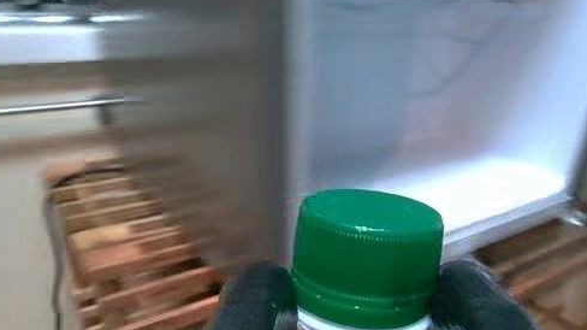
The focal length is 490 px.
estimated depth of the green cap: 0.083 m
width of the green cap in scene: 0.027 m
